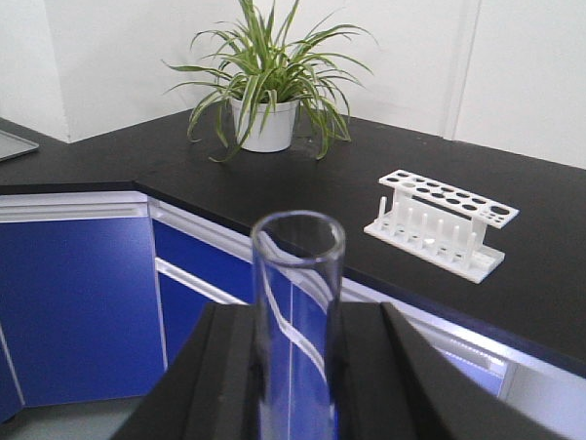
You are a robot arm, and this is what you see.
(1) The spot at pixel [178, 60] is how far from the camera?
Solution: 1.40 meters.
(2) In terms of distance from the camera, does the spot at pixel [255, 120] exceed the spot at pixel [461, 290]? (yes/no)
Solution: Yes.
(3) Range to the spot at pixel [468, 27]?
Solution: 1.21 meters.
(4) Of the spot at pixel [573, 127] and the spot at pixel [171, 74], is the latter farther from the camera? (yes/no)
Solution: Yes.
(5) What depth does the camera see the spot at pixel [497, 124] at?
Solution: 1.27 meters.
